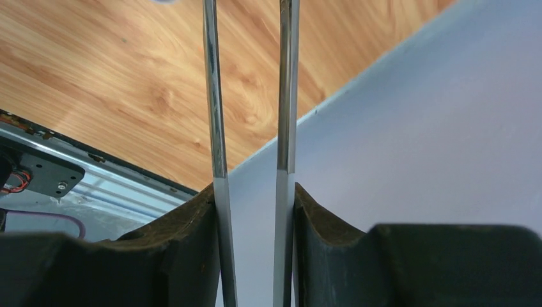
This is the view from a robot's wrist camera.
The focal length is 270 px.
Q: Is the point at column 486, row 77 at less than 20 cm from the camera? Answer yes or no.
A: No
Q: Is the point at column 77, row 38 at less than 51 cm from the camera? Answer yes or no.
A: Yes
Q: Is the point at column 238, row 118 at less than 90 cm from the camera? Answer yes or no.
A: Yes
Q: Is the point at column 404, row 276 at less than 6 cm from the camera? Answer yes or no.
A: Yes
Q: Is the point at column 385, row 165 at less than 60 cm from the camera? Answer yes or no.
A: Yes
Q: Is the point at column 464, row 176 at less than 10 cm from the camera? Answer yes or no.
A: No
